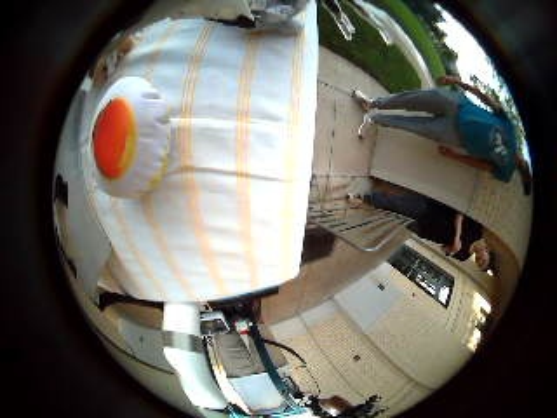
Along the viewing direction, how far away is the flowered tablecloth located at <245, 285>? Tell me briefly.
The camera can't see the flowered tablecloth from here.
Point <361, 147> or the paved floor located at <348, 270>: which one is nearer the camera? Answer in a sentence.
Between the paved floor located at <348, 270> and point <361, 147>, the nearer to the camera turns out to be point <361, 147>.
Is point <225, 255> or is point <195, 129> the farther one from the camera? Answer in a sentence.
Comparing point <225, 255> with point <195, 129>, the object at greater depth is point <225, 255>.
